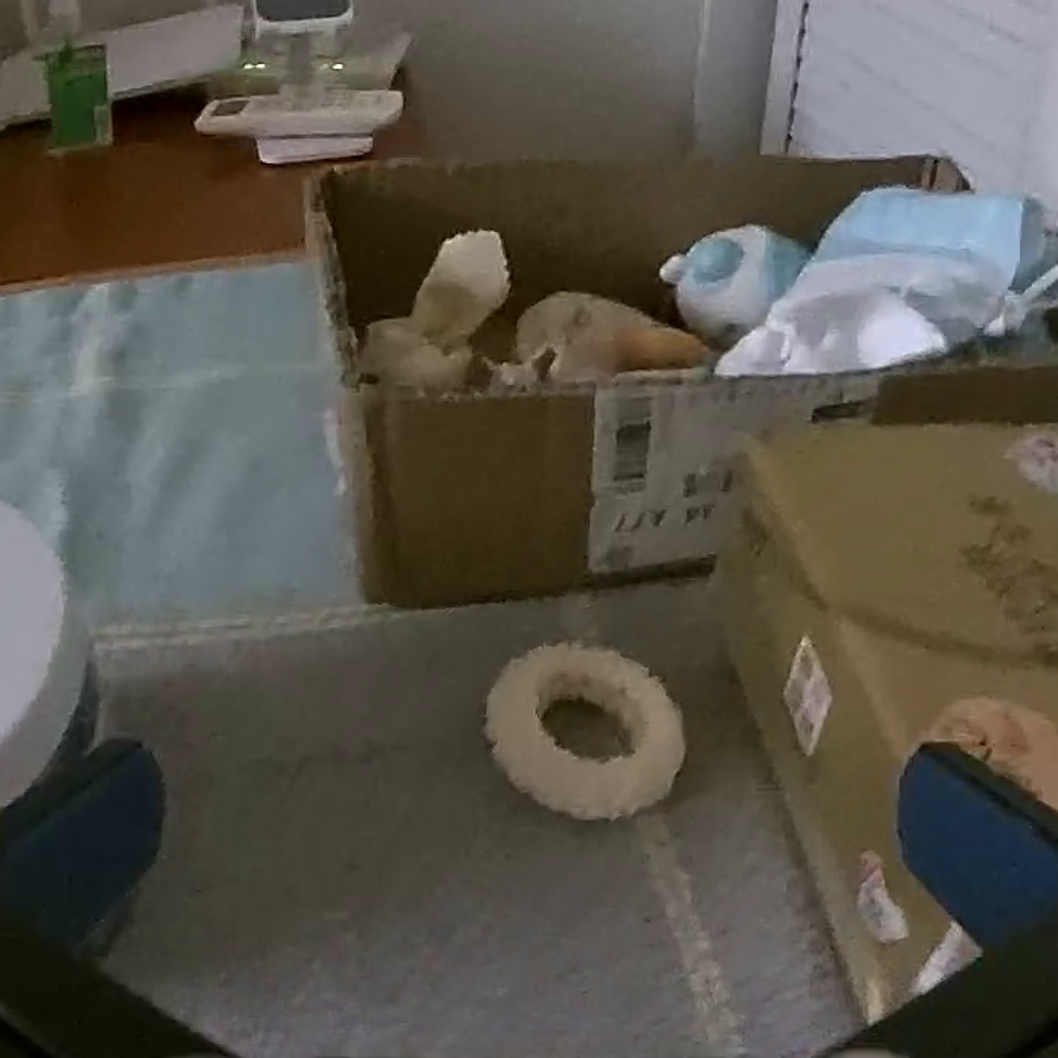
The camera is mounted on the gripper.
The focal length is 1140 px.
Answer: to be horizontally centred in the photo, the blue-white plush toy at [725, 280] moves left.
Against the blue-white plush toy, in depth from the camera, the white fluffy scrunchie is closer.
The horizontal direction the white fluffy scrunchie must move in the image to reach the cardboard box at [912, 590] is right.
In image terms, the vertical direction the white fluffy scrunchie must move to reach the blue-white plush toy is up.
